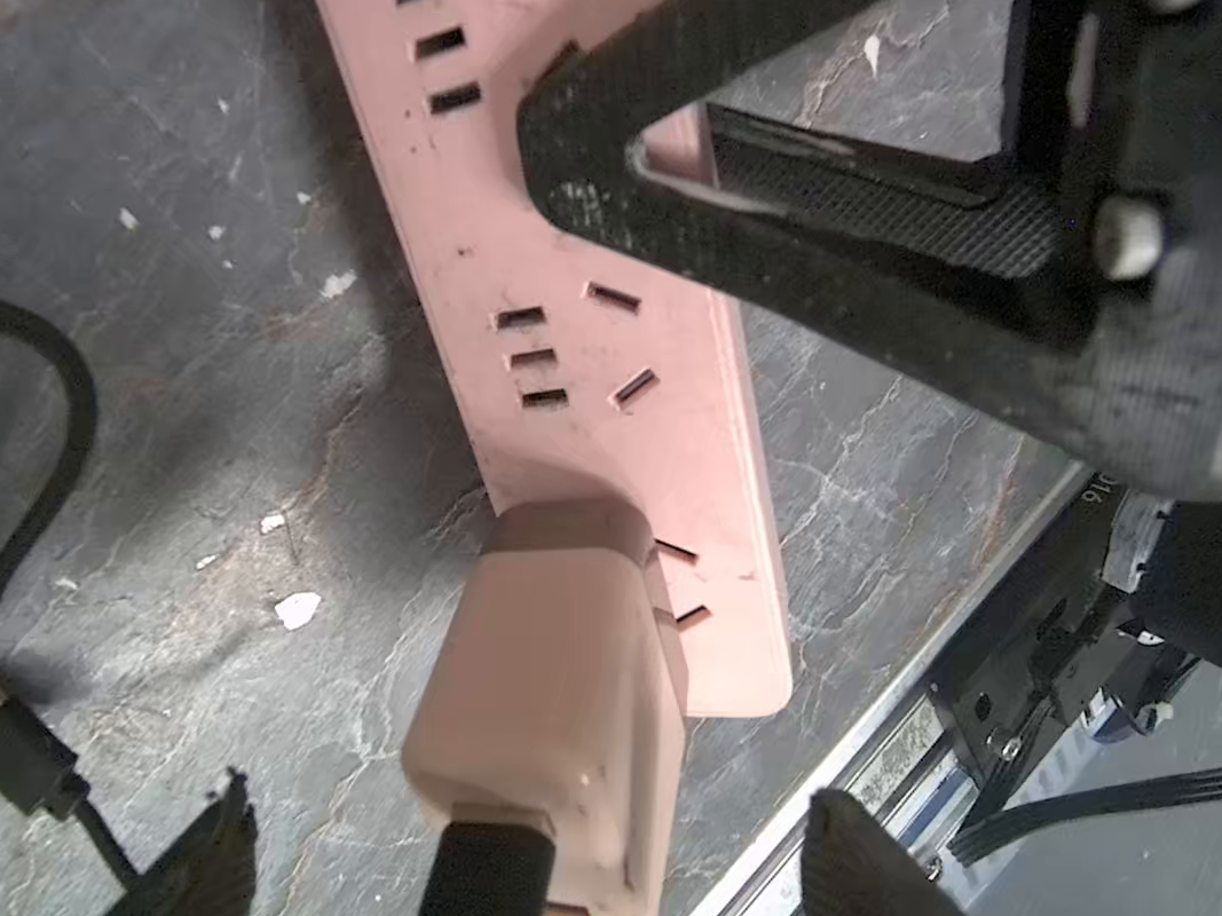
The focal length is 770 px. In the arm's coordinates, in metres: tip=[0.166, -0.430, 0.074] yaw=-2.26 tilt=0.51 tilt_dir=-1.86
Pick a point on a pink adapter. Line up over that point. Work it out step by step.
Pink adapter: pixel (552, 661)
Going straight down, the gripper lands at: (527, 846)
Gap right in the image ≈ 0.009 m
Gap up in the image ≈ 0.018 m
Image right, in the arm's axes = (cos(yaw), sin(yaw)) = (cos(-2.26), sin(-2.26)) = (-0.636, -0.772)
Image up, in the arm's axes = (-sin(yaw), cos(yaw)) = (0.772, -0.636)
Move = gap right × image right + gap up × image up = 0.009 × (-0.636, -0.772) + 0.018 × (0.772, -0.636) = (0.008, -0.018) m
Target = tip + move = (0.166, -0.430) + (0.008, -0.018) = (0.174, -0.448) m
Distance to move = √(0.008² + (-0.018)²) = 0.01970 m
Lined up before the move (within 0.02 m)? 0.01970 < 0.02, so yes
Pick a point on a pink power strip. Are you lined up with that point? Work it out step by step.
Pink power strip: pixel (457, 210)
Going straight down, the gripper lands at: (527, 846)
Gap right in the image ≈ 0.007 m, after correcting for the viewing angle (in raw pixels, the point is left of the landing spot)
Gap up in the image ≈ 0.070 m
Image right, in the arm's axes = (cos(yaw), sin(yaw)) = (cos(-2.26), sin(-2.26)) = (-0.636, -0.772)
Image up, in the arm's axes = (-sin(yaw), cos(yaw)) = (0.772, -0.636)
Move = gap right × image right + gap up × image up = 0.007 × (-0.636, -0.772) + 0.070 × (0.772, -0.636) = (0.050, -0.050) m
Target = tip + move = (0.166, -0.430) + (0.050, -0.050) = (0.216, -0.480) m
Distance to move = √(0.050² + (-0.050)²) = 0.071 m
Lined up (within 0.02 m)? 0.071 ≥ 0.02, so no
